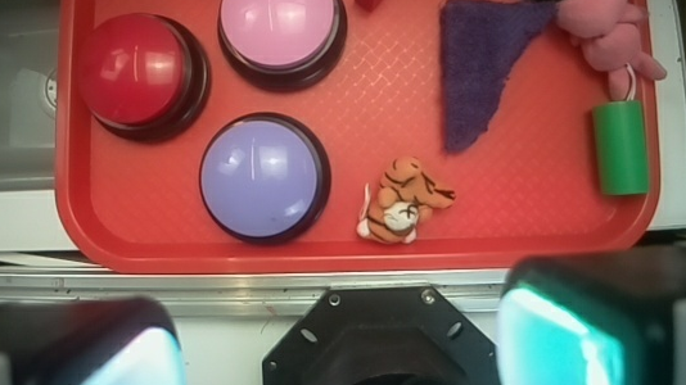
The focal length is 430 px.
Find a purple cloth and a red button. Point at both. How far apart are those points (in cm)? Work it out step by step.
Purple cloth: pixel (484, 34), depth ≈ 28.0 cm
Red button: pixel (132, 62), depth ≈ 26.0 cm
Gap in the image plane ≈ 22.8 cm
Depth gap = 28.0 − 26.0 = 2.0 cm
Distance = √(gap in the image plane² + depth gap²) = √(22.8² + 2.0²) = 22.9 cm
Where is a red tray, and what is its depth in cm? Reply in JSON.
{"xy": [130, 207], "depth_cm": 28.4}
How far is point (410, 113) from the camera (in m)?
0.292
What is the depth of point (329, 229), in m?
0.286
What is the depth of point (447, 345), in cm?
25.9
